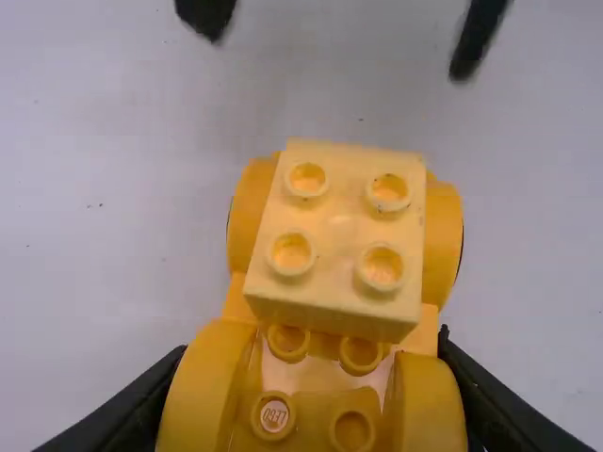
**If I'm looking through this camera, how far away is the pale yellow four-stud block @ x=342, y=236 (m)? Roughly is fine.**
I'd say 0.07 m.

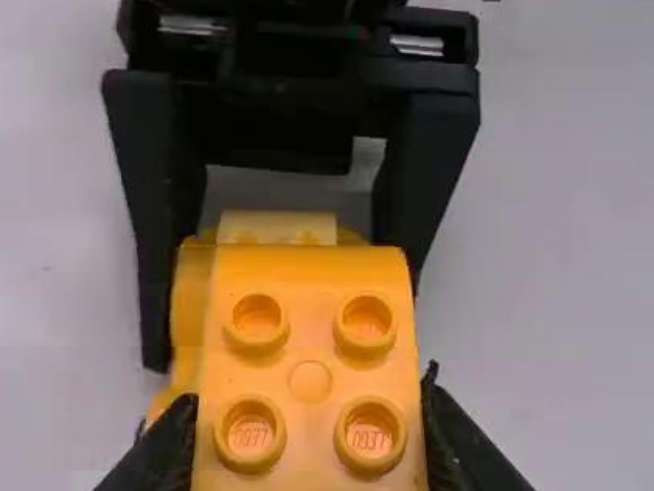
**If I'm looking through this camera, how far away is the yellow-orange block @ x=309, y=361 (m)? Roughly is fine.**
I'd say 0.09 m.

